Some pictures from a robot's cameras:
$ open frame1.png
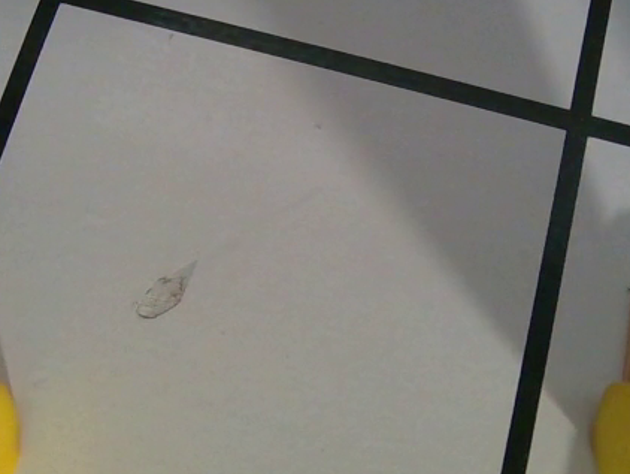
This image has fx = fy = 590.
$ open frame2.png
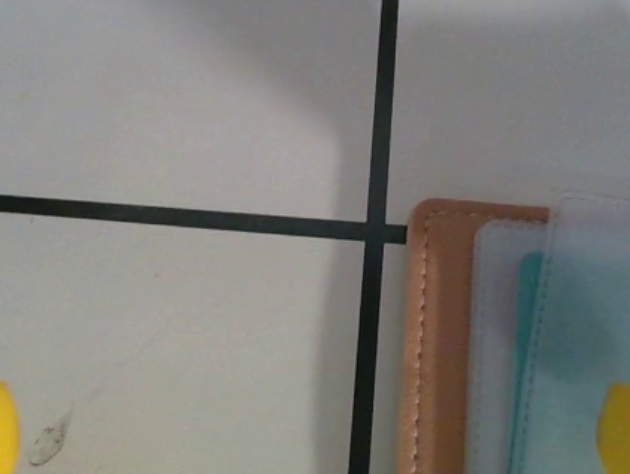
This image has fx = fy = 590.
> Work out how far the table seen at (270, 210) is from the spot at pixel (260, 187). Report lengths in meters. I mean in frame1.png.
0.004 m
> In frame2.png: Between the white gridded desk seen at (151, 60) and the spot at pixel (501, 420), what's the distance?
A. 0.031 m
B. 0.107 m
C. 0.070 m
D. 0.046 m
B.
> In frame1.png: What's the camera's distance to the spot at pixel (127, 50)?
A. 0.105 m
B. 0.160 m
A.
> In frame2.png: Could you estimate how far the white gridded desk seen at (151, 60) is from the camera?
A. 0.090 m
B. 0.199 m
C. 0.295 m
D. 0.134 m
D.
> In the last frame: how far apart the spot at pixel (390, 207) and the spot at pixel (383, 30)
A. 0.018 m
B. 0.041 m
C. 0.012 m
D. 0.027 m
B.
